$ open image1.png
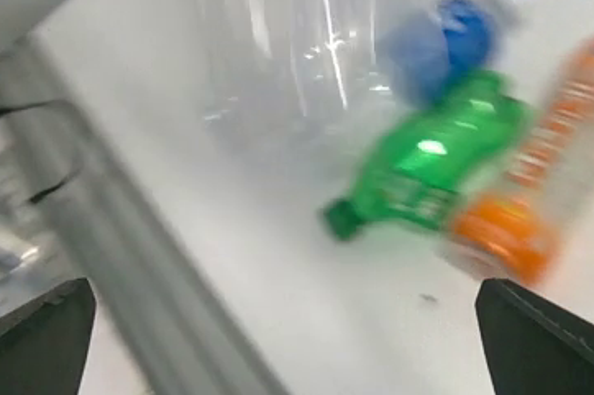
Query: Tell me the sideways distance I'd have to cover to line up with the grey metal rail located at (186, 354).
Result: Left by 78 millimetres.
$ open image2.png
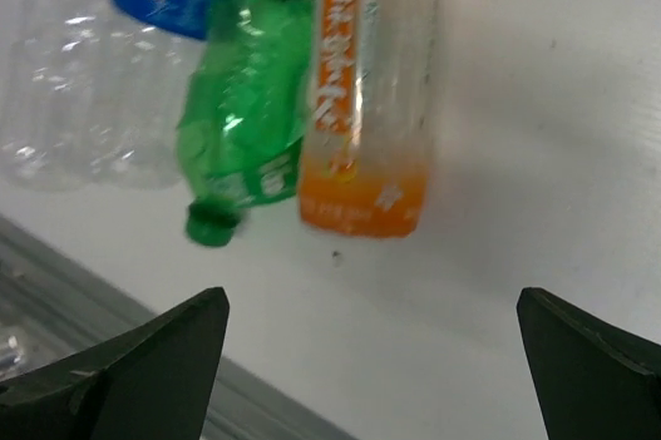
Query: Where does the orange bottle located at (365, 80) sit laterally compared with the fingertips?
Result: Left by 2 millimetres.
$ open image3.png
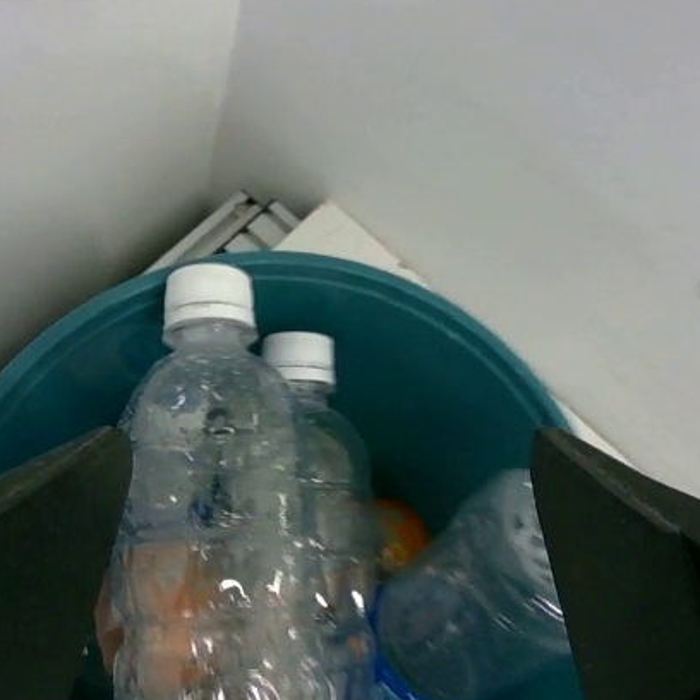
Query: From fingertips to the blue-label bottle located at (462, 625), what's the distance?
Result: 131 millimetres.
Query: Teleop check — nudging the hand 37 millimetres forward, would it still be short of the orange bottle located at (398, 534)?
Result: Yep.
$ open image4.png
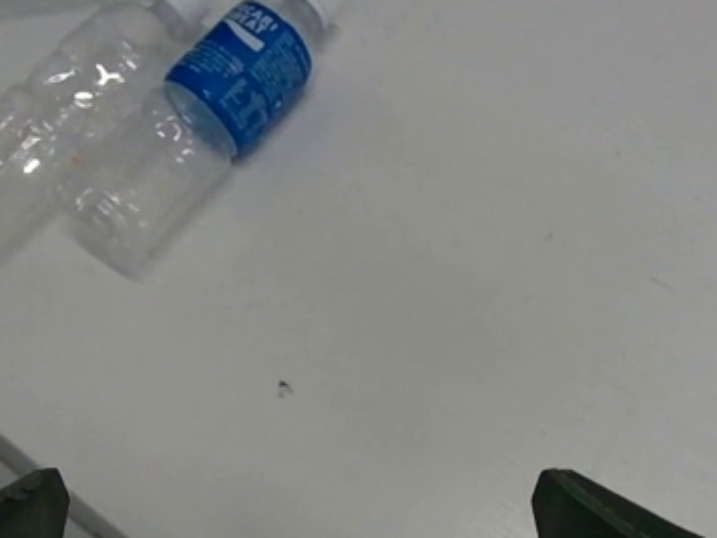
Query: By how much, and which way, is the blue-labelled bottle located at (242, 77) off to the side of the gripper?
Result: Left by 31 millimetres.
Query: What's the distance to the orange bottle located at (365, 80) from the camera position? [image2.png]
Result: 215 millimetres.
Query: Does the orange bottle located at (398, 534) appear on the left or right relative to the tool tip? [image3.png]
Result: Right.
